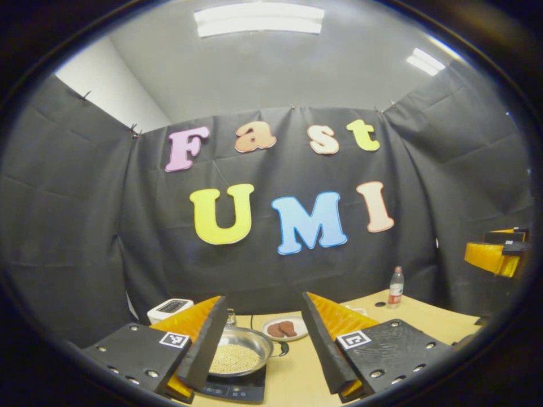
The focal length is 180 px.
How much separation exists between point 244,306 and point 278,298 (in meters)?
0.193

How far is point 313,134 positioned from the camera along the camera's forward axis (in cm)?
115.7

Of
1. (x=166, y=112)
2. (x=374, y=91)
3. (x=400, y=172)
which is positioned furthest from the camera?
(x=166, y=112)

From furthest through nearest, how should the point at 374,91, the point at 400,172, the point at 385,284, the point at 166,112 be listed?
the point at 166,112
the point at 374,91
the point at 400,172
the point at 385,284

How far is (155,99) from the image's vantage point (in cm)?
186.1

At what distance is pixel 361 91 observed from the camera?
1961 millimetres

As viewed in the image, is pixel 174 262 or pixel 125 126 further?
pixel 125 126

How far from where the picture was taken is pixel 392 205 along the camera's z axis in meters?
0.985

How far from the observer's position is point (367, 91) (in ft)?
6.331

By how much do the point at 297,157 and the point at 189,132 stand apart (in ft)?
2.683

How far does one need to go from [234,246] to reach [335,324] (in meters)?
0.877

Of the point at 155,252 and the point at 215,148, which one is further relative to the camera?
the point at 215,148

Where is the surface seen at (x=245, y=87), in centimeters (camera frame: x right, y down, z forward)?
(-34.3, -186.5, 203.9)

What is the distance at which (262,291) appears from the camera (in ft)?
2.818

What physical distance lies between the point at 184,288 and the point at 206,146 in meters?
1.030

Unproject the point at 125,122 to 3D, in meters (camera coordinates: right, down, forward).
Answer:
(-1.563, -1.020, 1.284)

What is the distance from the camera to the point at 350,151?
1.114 metres

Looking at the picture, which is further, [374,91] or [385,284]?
[374,91]

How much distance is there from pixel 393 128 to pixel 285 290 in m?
1.537

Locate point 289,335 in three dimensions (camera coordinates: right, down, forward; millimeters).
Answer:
(79, 604, 543)

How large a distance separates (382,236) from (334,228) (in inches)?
12.81

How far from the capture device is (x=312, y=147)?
3.647ft

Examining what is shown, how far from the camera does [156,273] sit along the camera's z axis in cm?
83.1
